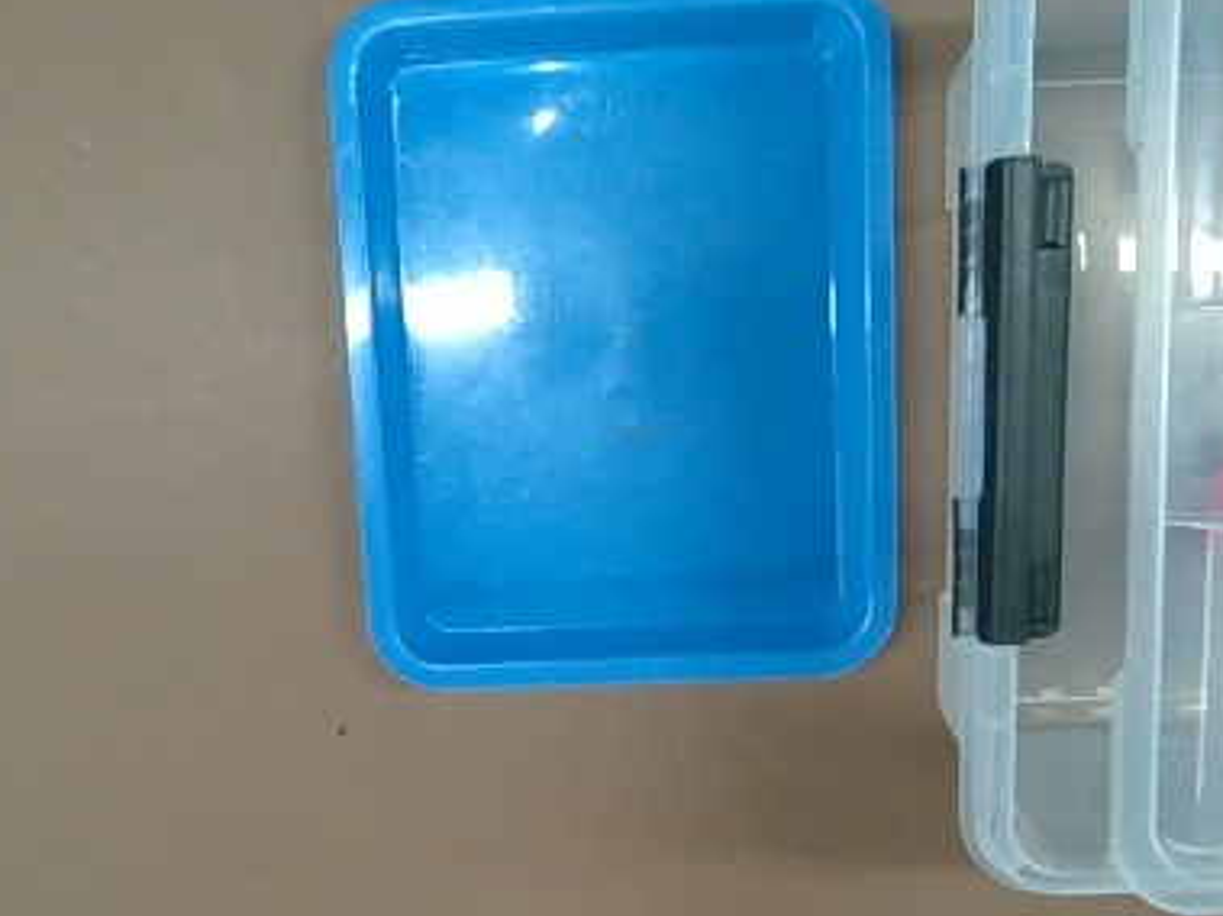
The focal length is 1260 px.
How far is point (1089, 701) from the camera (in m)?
0.655
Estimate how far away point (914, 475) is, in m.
0.637
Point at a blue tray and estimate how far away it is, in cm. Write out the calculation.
Pixel: (621, 314)
Endpoints: (348, 341), (890, 320)
Size in the image = √((890 - 348)² + (341 - 320)²) = 542 px
True size ≈ 26.4 cm
Depth = focal length · true size / size in the image = 1260 · 26.4 / 542 = 61.4 cm
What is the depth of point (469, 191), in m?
0.621
